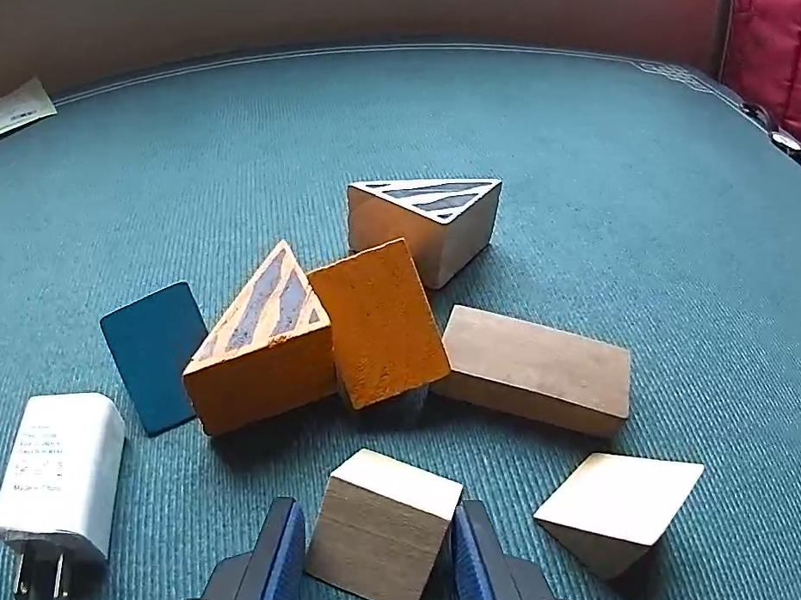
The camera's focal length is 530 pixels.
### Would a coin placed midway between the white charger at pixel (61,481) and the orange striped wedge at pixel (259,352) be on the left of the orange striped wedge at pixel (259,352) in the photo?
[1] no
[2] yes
[2]

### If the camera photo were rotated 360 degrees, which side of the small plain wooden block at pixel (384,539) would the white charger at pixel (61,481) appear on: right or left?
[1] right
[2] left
[2]

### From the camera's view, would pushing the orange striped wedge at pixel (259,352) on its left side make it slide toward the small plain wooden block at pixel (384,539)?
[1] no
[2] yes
[2]

